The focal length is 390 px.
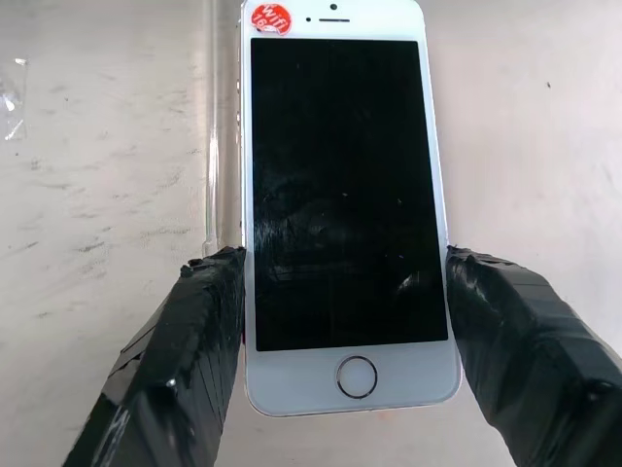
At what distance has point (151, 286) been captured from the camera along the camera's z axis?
0.105 m

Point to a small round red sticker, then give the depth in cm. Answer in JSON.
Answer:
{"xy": [268, 17], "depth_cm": 10.9}

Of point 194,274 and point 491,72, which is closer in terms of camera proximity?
point 194,274

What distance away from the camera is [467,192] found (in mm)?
118

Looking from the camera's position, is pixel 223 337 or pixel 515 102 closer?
pixel 223 337

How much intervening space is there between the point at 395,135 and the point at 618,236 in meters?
0.086

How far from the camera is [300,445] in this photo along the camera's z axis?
0.327 feet

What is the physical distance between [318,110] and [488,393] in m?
0.080

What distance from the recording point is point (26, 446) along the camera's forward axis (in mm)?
96

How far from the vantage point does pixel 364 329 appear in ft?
0.314

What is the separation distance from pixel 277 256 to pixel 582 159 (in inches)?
4.28

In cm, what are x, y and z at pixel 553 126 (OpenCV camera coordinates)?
(8.3, -3.5, 12.7)

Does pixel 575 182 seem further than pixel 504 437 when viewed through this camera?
Yes

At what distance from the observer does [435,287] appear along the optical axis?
98 mm

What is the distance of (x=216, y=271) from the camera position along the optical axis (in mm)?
83

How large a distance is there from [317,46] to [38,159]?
0.085 m

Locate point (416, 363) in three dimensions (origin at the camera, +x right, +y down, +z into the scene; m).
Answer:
(0.028, 0.032, 0.095)

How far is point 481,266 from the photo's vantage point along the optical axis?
82mm
